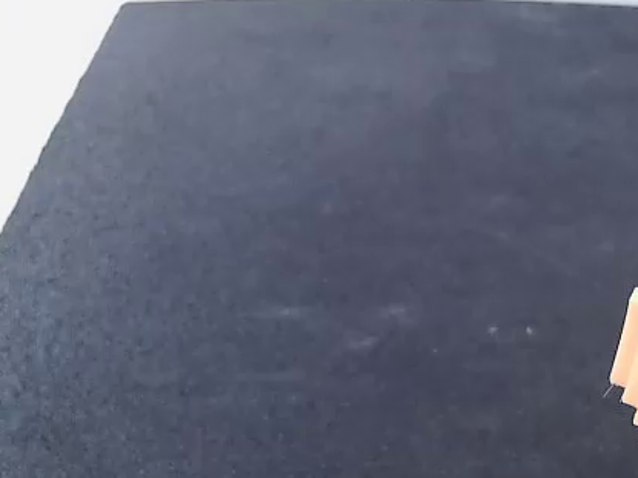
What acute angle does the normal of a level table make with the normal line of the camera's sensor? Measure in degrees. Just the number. 58
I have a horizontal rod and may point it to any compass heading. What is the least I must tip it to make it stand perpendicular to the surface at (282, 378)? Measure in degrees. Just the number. 89
